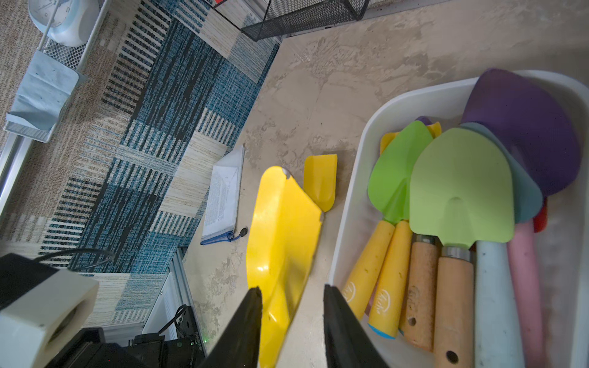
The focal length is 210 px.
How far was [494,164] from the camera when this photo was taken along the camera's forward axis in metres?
0.17

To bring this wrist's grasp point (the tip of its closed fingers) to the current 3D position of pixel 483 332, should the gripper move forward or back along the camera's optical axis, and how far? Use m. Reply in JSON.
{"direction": "forward", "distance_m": 0.049}

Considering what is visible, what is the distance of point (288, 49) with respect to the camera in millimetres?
565

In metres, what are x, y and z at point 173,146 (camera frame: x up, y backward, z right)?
(0.096, -0.595, -0.336)

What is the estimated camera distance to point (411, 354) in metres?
0.18

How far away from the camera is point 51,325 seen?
9.0cm

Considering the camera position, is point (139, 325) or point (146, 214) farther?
point (139, 325)

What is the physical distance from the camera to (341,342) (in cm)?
6.5

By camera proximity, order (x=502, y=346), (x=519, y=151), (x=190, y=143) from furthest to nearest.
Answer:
(x=190, y=143), (x=519, y=151), (x=502, y=346)

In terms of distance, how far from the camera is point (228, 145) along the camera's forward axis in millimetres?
685

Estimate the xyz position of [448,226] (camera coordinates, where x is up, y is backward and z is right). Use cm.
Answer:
(-3.7, -18.5, 14.1)

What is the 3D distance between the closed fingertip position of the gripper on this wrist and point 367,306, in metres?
0.14

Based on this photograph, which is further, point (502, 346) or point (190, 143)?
point (190, 143)

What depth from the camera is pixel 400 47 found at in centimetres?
32.3

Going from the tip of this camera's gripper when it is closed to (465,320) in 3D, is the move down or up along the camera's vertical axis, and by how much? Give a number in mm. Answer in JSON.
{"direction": "down", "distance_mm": 44}

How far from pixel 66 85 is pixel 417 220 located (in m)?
0.57

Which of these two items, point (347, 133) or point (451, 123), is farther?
point (347, 133)

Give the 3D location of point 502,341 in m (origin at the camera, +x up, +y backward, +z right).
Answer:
(-0.098, -0.136, 0.139)

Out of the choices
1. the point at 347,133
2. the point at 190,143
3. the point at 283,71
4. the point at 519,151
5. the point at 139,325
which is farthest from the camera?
the point at 139,325

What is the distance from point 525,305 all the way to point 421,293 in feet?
0.21

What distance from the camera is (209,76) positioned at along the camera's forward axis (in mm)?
586

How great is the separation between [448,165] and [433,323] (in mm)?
128

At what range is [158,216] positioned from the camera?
641mm

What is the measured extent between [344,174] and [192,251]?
0.52 metres

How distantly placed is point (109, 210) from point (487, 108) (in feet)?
2.55

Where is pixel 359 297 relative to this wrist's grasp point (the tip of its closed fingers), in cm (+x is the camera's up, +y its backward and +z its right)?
(-4.9, -9.7, 6.3)

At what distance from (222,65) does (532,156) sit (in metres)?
0.65
